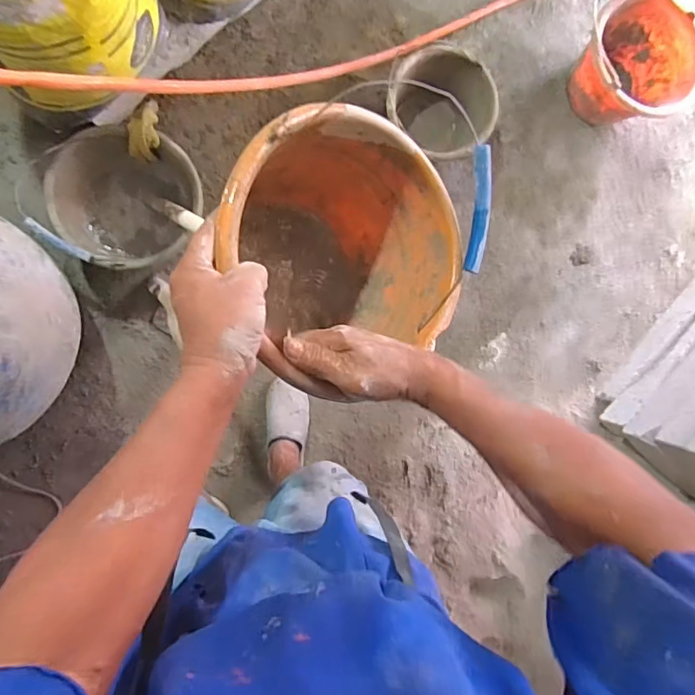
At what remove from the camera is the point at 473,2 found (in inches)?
50.29

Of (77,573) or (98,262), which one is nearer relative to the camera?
(77,573)

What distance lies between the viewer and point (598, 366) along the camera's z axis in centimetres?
138.7

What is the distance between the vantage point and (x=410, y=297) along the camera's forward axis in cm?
60.1

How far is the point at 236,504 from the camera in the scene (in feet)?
4.226

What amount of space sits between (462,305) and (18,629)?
1154mm

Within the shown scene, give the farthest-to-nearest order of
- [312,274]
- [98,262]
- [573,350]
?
[573,350] → [98,262] → [312,274]

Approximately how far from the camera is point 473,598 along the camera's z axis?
119.6cm

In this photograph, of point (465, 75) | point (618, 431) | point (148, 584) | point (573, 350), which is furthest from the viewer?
point (573, 350)

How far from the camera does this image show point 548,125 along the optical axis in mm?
1318

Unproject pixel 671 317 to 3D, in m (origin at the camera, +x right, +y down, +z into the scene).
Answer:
(0.839, -0.078, 1.340)

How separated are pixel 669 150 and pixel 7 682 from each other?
1652mm

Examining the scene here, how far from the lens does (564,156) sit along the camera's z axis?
4.381 ft

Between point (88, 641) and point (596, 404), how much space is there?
4.234 feet

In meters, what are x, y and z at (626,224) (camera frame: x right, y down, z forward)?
(0.744, -0.328, 1.370)

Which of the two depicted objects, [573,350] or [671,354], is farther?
[573,350]

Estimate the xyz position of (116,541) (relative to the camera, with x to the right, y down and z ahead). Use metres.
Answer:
(-0.141, 0.118, 0.321)

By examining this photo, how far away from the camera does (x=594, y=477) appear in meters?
0.351

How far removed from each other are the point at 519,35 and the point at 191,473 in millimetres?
1379

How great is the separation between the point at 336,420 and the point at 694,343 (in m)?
0.870

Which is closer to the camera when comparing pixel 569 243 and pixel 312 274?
pixel 312 274

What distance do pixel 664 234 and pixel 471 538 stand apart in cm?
95.3

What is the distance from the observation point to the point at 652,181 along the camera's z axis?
54.08 inches
